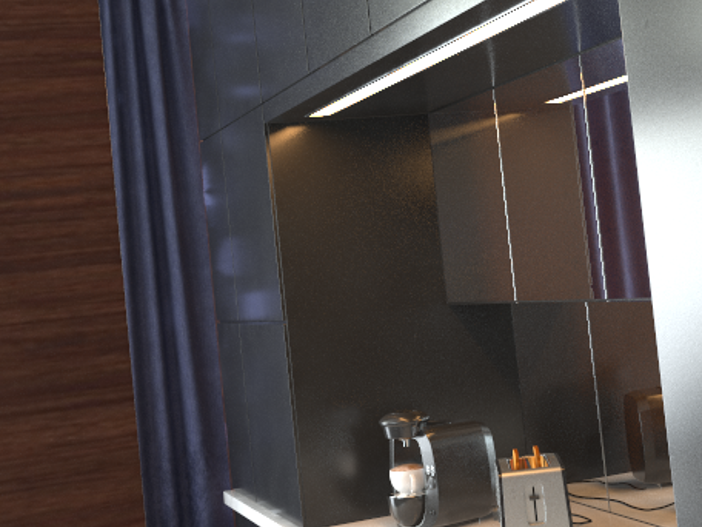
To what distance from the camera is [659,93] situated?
5.60ft

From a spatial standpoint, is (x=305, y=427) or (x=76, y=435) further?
(x=305, y=427)

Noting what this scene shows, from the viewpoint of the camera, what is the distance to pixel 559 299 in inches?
125

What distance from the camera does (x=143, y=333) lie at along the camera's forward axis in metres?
4.65

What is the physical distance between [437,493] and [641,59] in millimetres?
1929

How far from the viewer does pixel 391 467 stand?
3639mm

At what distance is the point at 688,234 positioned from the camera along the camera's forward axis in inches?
65.9

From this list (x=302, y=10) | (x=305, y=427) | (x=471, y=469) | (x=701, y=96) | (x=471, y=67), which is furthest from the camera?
(x=305, y=427)

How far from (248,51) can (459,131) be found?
0.65 meters

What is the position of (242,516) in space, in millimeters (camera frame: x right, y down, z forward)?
(-343, 814, 4519)

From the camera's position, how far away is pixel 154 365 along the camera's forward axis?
15.2 ft

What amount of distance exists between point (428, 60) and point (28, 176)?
222cm

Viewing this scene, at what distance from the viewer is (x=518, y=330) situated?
12.8ft

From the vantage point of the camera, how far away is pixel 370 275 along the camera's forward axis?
151 inches

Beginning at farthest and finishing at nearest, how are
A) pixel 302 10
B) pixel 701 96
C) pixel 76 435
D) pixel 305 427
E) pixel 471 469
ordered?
pixel 305 427 → pixel 471 469 → pixel 302 10 → pixel 701 96 → pixel 76 435

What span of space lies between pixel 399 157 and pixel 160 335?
47.9 inches

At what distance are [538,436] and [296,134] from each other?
109cm

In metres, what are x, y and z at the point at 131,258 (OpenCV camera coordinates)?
(-0.72, -0.02, 4.62)

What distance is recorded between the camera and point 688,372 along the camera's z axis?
171 centimetres

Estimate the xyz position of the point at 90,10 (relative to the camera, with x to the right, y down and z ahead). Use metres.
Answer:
(-0.13, -0.13, 0.68)

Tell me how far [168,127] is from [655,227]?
3.10 metres

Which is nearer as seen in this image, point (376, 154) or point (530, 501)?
point (530, 501)

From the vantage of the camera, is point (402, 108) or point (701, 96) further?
point (402, 108)
